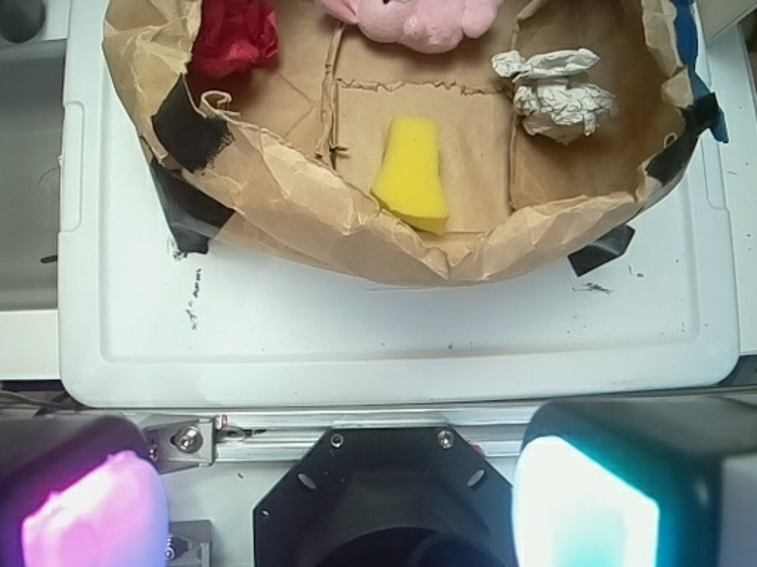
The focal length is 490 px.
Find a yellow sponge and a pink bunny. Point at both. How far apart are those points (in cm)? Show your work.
Yellow sponge: pixel (409, 177), depth ≈ 25.9 cm
Pink bunny: pixel (413, 14), depth ≈ 26.7 cm
Offset in the image plane ≈ 9.4 cm
Depth offset = 26.7 − 25.9 = 0.8 cm
Distance = √(offset in the image plane² + depth offset²) = √(9.4² + 0.8²) = 9.4 cm
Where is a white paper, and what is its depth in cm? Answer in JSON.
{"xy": [554, 90], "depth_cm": 24.6}
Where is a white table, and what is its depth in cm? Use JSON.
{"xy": [391, 341], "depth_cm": 28.5}
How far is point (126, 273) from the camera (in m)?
0.30
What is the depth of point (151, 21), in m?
0.20
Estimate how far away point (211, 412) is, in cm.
29.0
